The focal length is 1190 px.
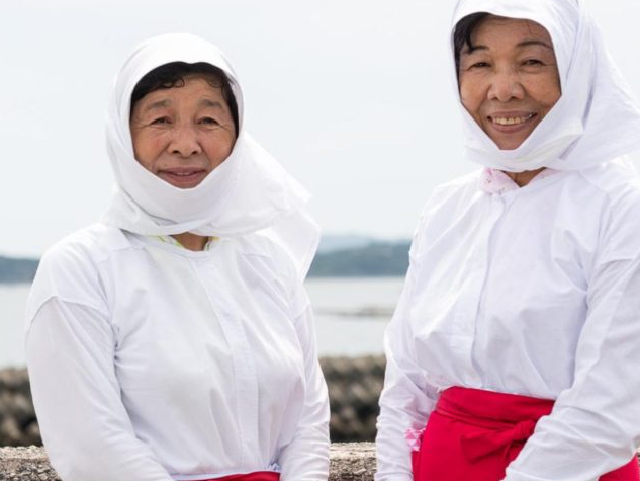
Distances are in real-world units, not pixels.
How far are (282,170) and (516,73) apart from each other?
508 millimetres

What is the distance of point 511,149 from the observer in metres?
2.22

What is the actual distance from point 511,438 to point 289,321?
0.48 metres

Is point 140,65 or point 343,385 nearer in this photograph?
point 140,65

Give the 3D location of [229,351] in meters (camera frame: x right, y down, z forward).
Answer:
(-0.17, 0.20, 2.16)

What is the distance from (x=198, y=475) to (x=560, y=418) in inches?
25.7

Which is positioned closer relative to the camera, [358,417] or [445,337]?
[445,337]

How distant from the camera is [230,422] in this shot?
7.08ft

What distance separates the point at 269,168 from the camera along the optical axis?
235cm

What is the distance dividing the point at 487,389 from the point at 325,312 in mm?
58215

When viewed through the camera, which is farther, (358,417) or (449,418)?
(358,417)

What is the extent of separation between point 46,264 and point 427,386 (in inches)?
31.6

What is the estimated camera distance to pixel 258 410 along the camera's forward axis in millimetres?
2204

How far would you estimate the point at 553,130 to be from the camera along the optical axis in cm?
218

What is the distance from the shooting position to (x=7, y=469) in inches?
110

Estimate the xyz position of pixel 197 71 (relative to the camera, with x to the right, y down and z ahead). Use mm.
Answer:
(-220, -303, 2152)

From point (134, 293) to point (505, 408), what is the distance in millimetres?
702

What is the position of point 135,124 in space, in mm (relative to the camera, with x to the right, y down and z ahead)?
(-335, -211, 2169)

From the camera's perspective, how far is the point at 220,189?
220 centimetres

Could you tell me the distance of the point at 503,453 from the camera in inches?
85.1

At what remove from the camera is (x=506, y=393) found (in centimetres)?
218
